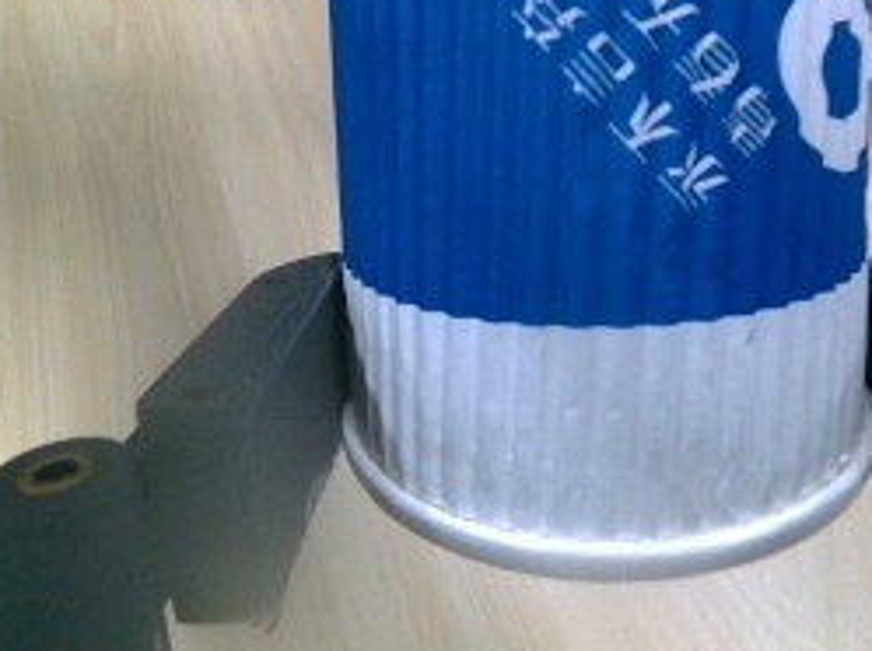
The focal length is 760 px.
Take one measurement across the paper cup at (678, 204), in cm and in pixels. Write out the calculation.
Real span ≈ 5.2 cm
Endpoints: (343, 207), (862, 203)
Span in the image = √((862 - 343)² + (207 - 203)²) = 519 px
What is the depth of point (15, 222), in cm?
32.7
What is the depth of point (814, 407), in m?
0.077
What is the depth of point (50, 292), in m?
0.301
